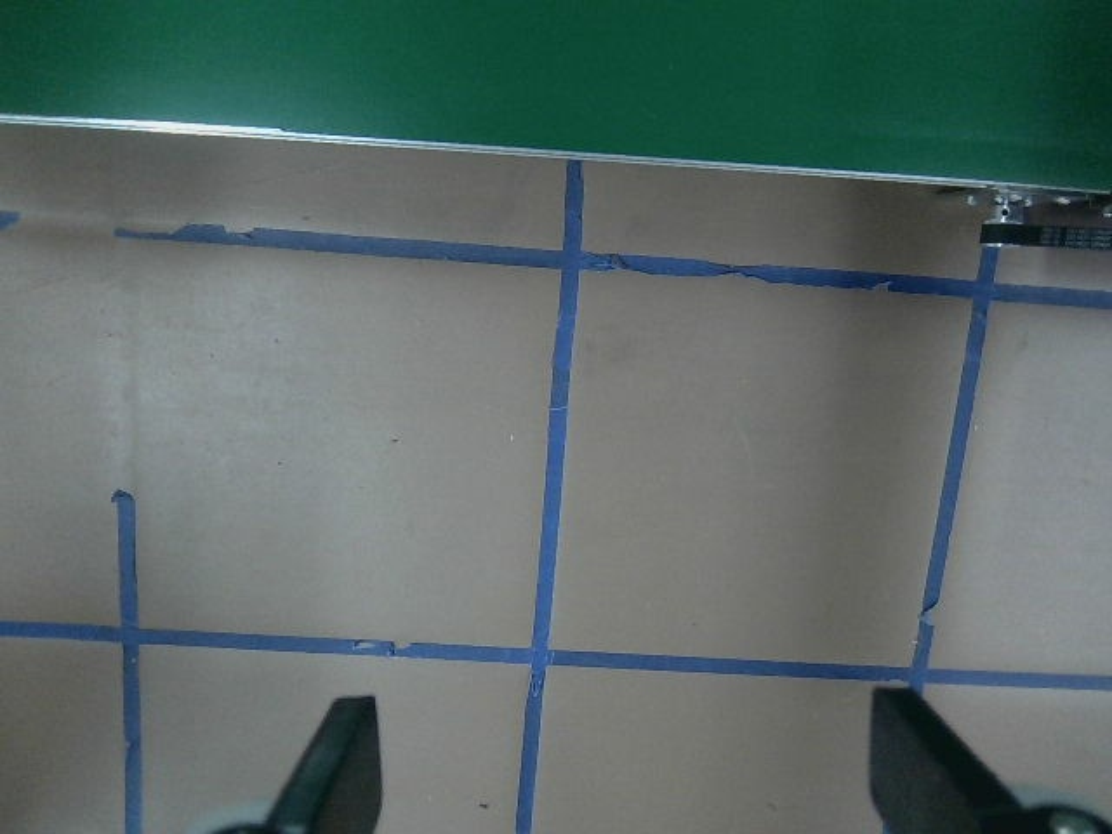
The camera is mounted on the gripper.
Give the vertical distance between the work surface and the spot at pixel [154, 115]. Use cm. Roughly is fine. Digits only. 7
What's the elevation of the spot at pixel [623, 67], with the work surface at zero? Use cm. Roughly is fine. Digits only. 7
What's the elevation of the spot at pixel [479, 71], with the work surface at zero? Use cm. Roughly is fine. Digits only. 7
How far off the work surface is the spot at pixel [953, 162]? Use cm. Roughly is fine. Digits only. 7
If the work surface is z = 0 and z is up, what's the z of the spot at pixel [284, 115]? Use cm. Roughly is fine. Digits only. 7
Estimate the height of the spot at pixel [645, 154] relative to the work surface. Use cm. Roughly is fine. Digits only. 7
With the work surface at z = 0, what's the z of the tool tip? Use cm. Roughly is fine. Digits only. 32
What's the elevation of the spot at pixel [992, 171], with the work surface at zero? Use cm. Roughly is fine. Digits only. 7
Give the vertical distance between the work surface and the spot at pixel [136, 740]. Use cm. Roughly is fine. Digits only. 0
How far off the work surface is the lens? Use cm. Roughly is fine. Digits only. 46
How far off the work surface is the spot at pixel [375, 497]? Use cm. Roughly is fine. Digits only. 0
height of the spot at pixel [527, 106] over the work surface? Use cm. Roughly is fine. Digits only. 7
